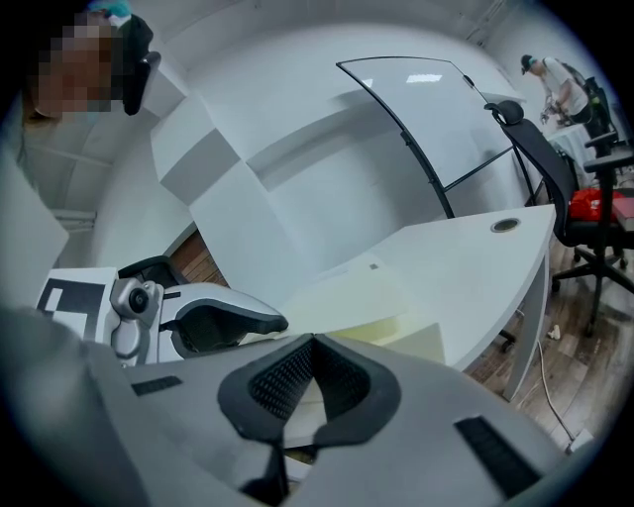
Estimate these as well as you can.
**Between point <332, 359> and point <199, 213>, which is at greater depth?
(1) point <332, 359> (2) point <199, 213>**
(2) point <199, 213>

**What depth would a depth sensor at the camera report for point <234, 338>?
(1) 26 centimeters (2) 13 centimeters (3) 6 centimeters**
(2) 13 centimeters

**Which is further into the scene, point <369, 352> or point <234, 223>?
(1) point <369, 352> (2) point <234, 223>**
(2) point <234, 223>

**Report the depth value at point <297, 375>.
(1) 8 centimeters (2) 4 centimeters**
(1) 8 centimeters

